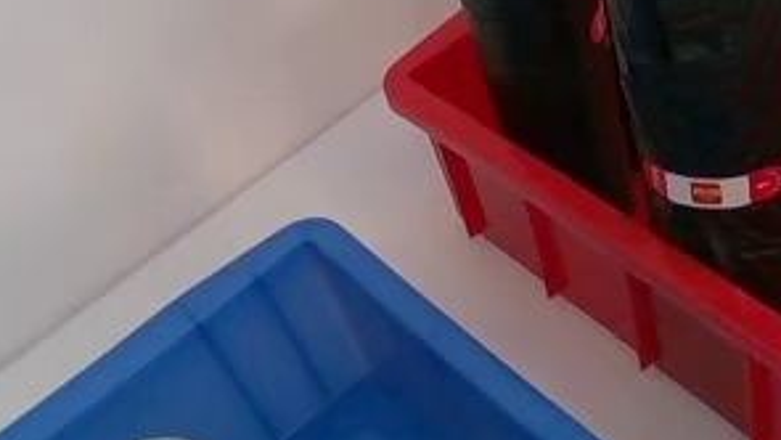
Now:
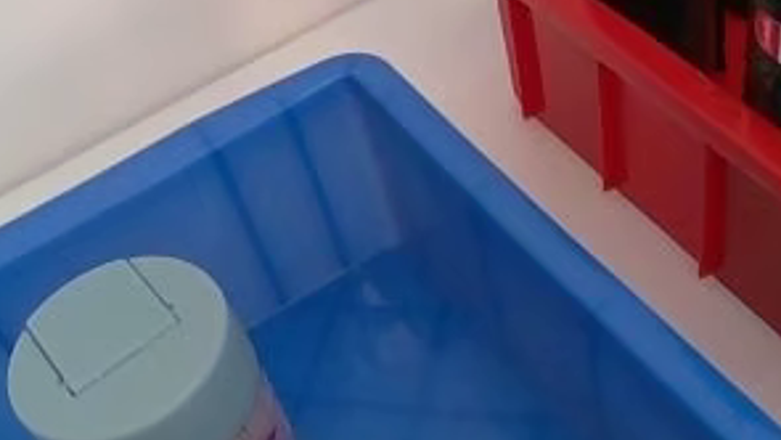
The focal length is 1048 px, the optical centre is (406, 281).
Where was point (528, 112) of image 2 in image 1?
[472, 231]
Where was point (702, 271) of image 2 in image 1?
[643, 363]
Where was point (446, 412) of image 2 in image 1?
out of view
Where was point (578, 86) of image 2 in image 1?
[513, 211]
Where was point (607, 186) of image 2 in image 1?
[551, 293]
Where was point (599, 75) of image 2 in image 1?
[529, 209]
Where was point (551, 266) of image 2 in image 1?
[501, 401]
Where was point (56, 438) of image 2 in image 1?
out of view
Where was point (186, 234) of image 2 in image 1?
[182, 399]
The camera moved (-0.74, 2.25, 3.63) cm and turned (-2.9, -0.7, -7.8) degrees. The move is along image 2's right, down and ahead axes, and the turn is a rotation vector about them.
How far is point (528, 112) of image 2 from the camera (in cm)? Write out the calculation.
Same point in image 1: (472, 231)
Lens distortion: small
Without the rotation = (472, 231) rotated by (2.9, 0.7, 7.8) degrees = (495, 188)
Parallax in y = 188 - 112 = 76 px
Pixels from centre = 188 - 281 = -93 px
Depth = (focal length · move down - pixels from centre · move ahead) / parallax = (1048 · 2.25 - (-93) · 3.63) / 76 = (2358 - (-337.59)) / 76 = 2695.59 / 76 = 35.5 cm
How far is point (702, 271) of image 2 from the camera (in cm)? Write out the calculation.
Same point in image 1: (643, 363)
Lens distortion: small
Without the rotation = (643, 363) rotated by (2.9, 0.7, 7.8) degrees = (646, 342)
Parallax in y = 342 - 271 = 71 px
Pixels from centre = 342 - 281 = 61 px
Depth = (focal length · move down - pixels from centre · move ahead) / parallax = (1048 · 2.25 - 61 · 3.63) / 71 = (2358 - 221.43) / 71 = 2136.57 / 71 = 30.1 cm
